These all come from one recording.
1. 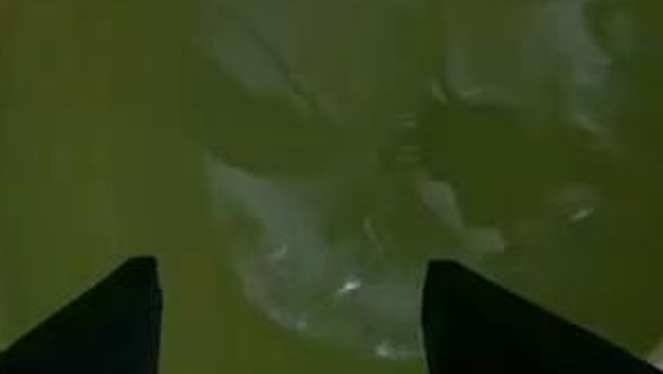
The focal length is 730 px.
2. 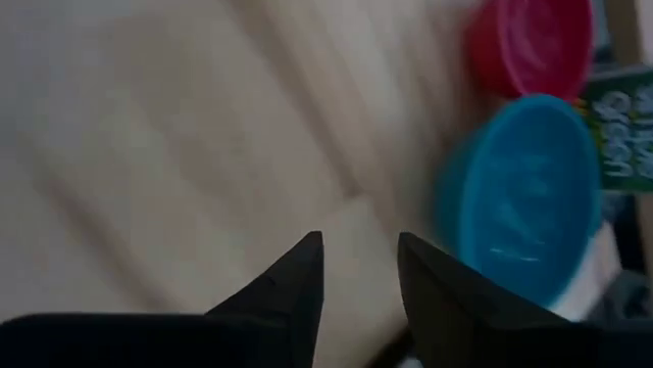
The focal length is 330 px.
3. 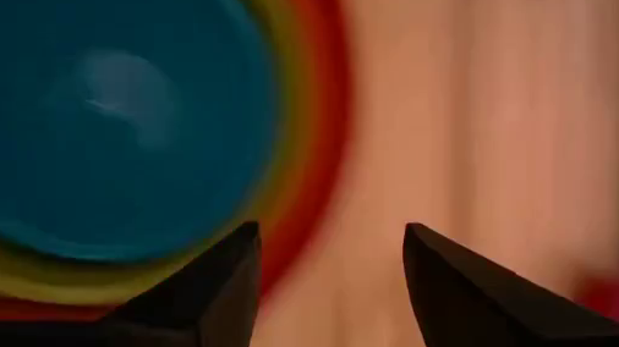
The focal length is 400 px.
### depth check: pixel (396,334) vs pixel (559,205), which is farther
pixel (559,205)

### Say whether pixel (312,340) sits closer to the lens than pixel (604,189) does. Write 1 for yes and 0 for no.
1

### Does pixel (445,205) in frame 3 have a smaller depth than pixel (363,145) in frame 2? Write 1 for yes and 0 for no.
0

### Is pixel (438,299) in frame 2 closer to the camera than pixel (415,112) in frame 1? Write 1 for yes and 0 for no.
1

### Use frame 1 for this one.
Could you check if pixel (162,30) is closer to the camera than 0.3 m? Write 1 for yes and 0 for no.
1

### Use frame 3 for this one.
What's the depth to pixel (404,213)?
about 0.35 m

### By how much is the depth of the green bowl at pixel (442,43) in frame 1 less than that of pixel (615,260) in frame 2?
0.23 m

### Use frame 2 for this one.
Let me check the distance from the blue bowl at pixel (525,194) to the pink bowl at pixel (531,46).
about 0.12 m

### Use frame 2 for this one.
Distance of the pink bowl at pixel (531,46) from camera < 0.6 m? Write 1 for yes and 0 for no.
1

